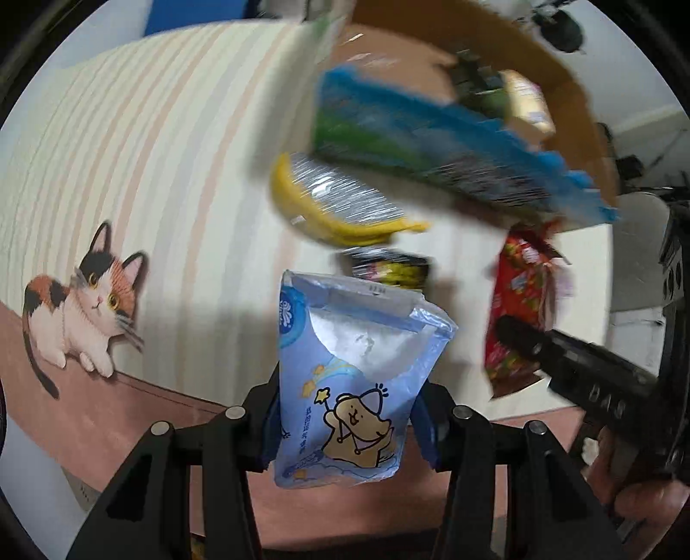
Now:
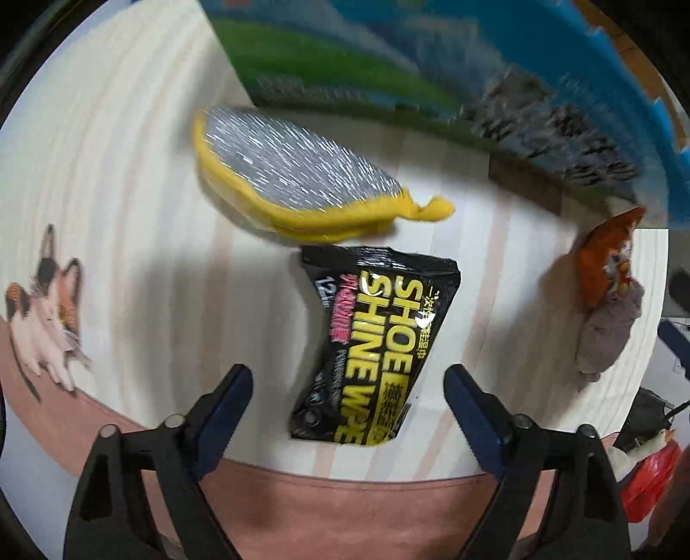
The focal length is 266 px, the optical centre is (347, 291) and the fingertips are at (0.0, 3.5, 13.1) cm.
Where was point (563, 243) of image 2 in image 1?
[502, 242]
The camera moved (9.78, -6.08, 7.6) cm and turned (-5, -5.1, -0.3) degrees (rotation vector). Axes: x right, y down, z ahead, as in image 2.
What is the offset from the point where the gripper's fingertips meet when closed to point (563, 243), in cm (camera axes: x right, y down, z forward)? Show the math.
In image 1: (502, 242)
Lens distortion: too large to triangulate
Estimated depth ≈ 14.6 cm
Right of the camera ≈ 16.1 cm
Down from the camera ≈ -3.6 cm
From the fingertips = (right, down, depth) - fingertips = (16.1, -3.6, 14.6) - (0.0, 3.5, 13.1) = (16.1, -7.1, 1.5) cm
If I closed now, would that point be between the fingertips? no
